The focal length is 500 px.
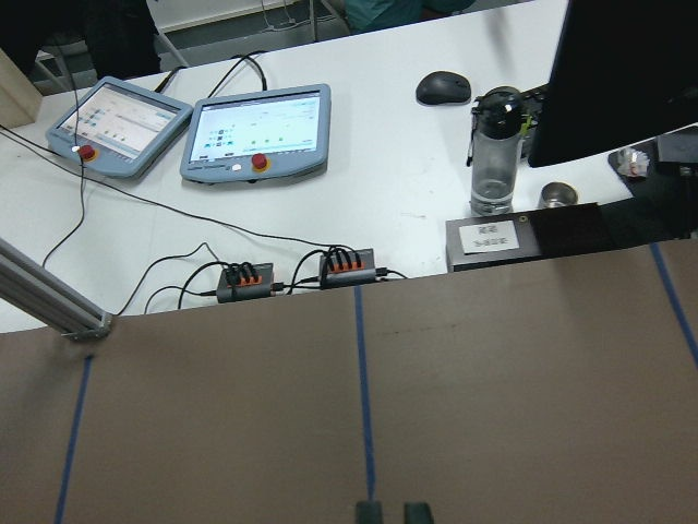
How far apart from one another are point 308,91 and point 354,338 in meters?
0.589

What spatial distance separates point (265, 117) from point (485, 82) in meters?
0.448

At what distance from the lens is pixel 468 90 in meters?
0.990

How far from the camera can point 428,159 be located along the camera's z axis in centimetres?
93.8

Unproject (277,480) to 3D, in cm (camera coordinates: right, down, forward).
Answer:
(-8.7, 26.5, 60.5)

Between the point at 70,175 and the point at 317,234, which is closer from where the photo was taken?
the point at 317,234

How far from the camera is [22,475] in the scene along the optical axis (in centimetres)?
66.3

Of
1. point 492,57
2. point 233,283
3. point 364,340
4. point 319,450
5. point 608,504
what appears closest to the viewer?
point 608,504

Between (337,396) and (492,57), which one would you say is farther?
(492,57)

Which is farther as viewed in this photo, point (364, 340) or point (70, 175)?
point (70, 175)

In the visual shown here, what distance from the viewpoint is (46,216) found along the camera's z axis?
103.5 cm

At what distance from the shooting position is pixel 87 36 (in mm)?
1250

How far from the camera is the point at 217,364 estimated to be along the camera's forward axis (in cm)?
69.3

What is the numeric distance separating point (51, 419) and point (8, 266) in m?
0.240

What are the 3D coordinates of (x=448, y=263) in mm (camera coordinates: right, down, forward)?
(159, 5, 813)

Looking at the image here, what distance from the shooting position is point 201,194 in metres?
0.990

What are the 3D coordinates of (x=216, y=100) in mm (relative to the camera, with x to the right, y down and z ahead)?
(-285, -339, 1073)

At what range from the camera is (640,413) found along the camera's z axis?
571 mm

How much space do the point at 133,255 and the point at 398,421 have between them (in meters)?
0.606

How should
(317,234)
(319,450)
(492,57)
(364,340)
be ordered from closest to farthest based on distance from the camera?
1. (319,450)
2. (364,340)
3. (317,234)
4. (492,57)

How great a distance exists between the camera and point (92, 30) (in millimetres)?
1244

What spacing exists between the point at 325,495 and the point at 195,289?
43.9 cm

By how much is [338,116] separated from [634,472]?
789 millimetres
